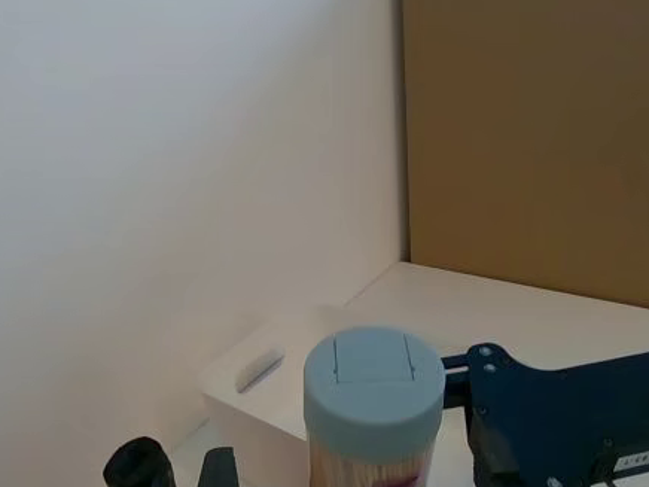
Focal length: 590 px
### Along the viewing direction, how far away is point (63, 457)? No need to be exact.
around 53 centimetres

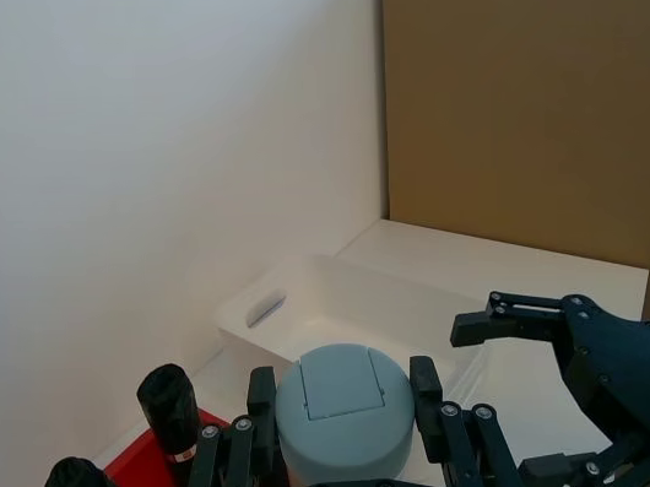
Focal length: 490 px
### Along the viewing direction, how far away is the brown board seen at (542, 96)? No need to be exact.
around 76 centimetres

